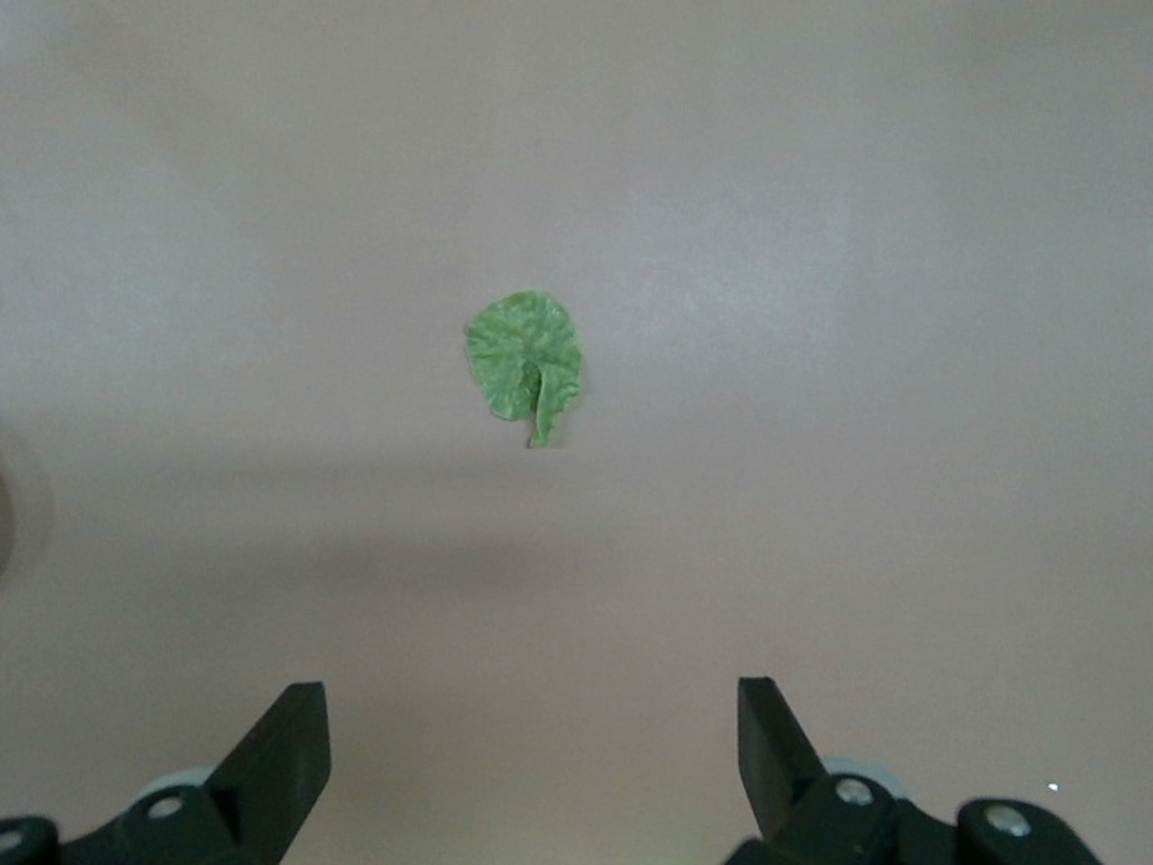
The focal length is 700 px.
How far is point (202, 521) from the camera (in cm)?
65.3
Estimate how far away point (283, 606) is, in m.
0.660
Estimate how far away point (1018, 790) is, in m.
0.664
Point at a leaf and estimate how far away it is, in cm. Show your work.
Location: (523, 337)
Edges: (498, 301), (556, 417)
Span in pixels = sqrt((556 - 498)**2 + (417 - 301)**2) = 130 px
True span ~ 11.6 cm
Depth = focal length * true span / span in pixels = 700 * 11.6 / 130 = 62.5 cm
